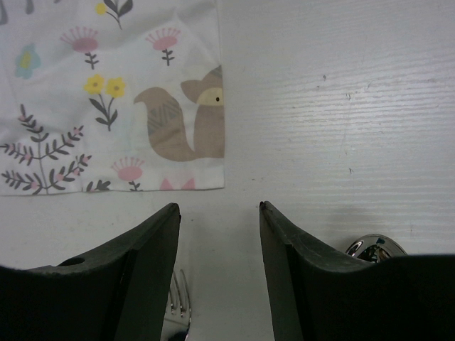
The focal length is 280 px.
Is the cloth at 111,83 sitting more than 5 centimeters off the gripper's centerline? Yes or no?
Yes
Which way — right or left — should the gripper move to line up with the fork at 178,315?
Left
